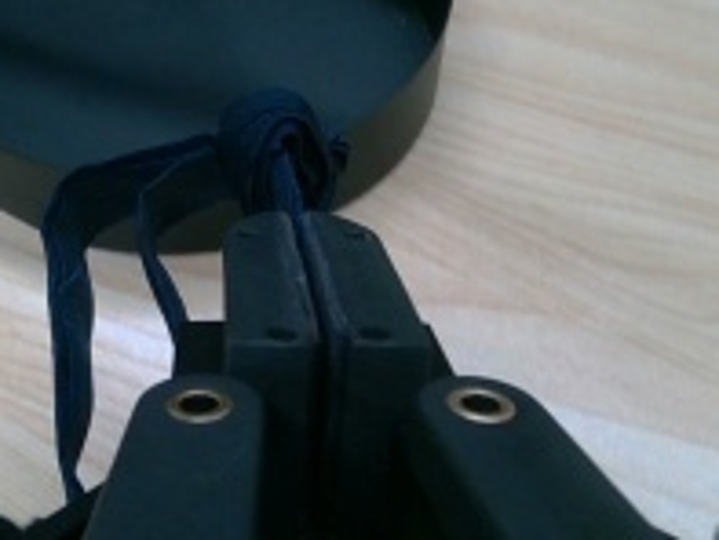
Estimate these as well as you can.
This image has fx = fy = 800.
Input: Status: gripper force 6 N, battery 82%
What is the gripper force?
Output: 6 N
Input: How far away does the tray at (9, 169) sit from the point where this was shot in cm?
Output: The tray at (9, 169) sits 18.0 cm from the camera.
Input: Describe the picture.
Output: A dark gripper holds a knotted dark blue cloth beside a dark, round, rimmed container on a light wood-grain surface.
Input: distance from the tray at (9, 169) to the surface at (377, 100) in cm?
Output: Taking depth into account, the tray at (9, 169) and the surface at (377, 100) are 10.6 cm apart.
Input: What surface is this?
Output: Light wood-grain surface
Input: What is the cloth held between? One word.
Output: Jaws
